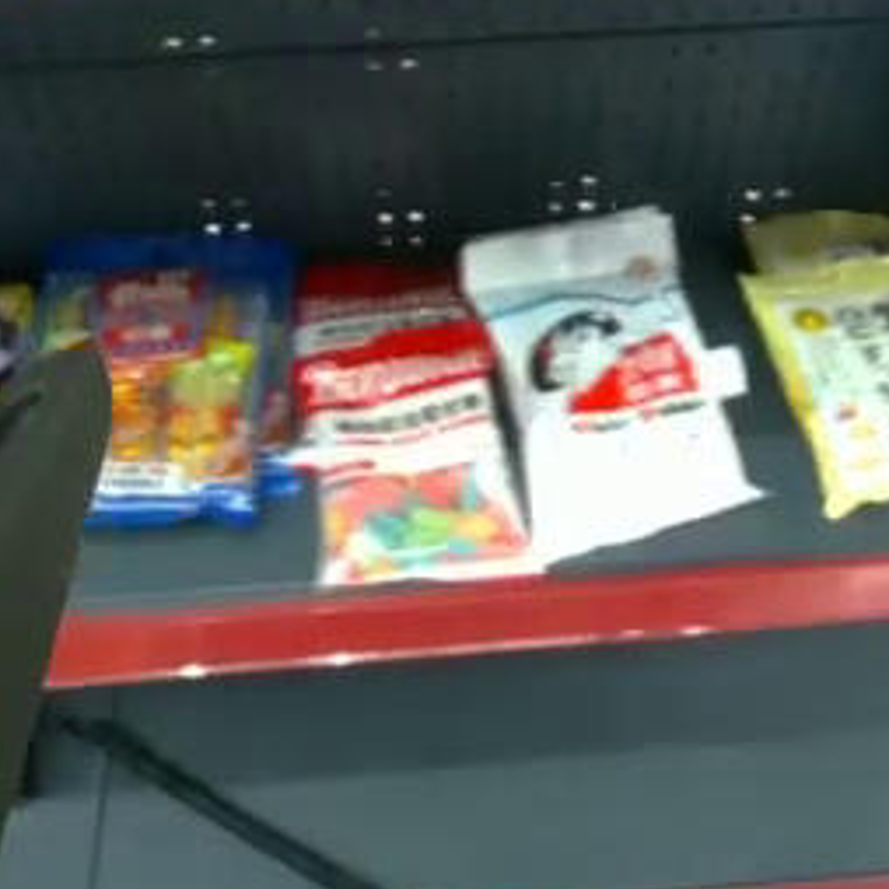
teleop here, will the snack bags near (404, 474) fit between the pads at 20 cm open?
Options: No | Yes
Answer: Yes
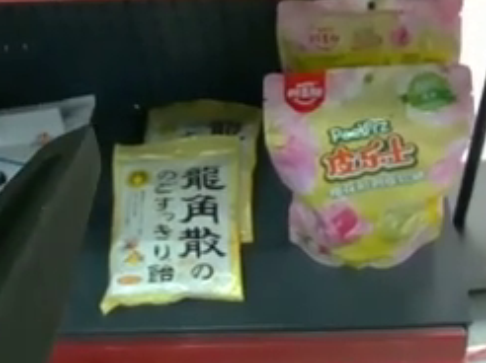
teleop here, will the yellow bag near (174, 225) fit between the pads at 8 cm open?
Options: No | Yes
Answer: No
